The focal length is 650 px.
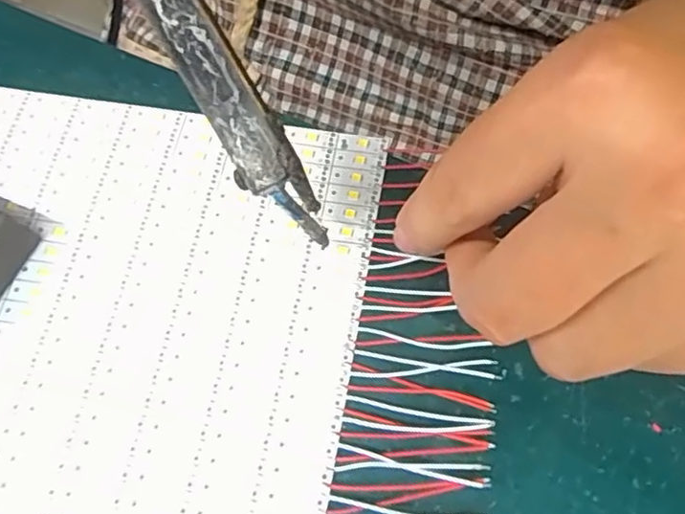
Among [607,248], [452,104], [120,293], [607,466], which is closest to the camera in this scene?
[607,248]

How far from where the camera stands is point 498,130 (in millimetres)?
135

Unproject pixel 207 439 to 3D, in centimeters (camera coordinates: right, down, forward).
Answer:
(-3.6, 5.0, 18.7)

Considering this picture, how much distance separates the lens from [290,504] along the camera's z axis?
18.0 cm

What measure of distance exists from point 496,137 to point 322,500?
0.352ft

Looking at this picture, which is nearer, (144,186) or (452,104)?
(144,186)

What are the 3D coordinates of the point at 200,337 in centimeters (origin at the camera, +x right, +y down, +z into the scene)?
(-4.0, 2.3, 19.7)

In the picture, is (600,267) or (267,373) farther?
(267,373)

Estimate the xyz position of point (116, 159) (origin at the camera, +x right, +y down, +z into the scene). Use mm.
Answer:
(-73, -33, 220)

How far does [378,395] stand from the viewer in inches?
7.41

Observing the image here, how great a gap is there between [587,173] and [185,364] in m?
0.13

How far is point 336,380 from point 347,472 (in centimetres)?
2.5

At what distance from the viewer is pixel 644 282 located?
4.80 inches

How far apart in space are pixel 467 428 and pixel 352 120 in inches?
5.88

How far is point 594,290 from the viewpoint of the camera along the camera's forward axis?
12.7 centimetres

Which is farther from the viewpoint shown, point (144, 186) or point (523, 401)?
point (144, 186)

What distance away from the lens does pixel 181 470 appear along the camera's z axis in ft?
0.61

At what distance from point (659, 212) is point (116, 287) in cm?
15.6

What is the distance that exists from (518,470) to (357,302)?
66 mm

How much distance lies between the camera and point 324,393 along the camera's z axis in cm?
18.9

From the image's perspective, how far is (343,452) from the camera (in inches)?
7.20

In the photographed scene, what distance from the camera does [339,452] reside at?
0.18 metres

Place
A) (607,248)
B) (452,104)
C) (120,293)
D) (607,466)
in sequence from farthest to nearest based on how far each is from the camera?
(452,104), (120,293), (607,466), (607,248)
